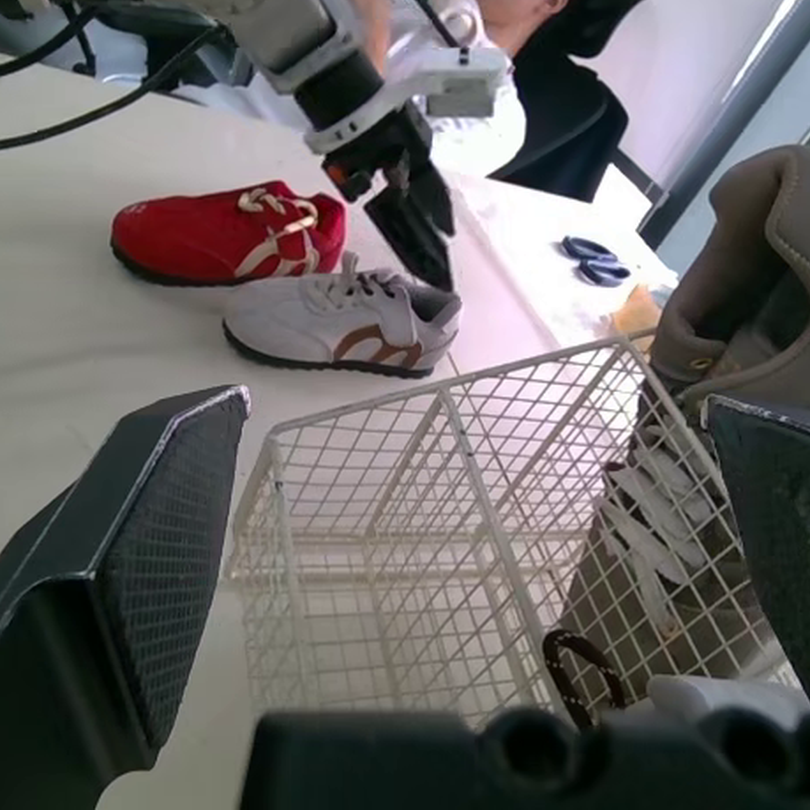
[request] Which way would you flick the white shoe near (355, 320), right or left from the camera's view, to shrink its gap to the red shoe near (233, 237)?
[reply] Left.
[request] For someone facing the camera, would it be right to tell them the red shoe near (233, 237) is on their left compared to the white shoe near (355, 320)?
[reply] No.
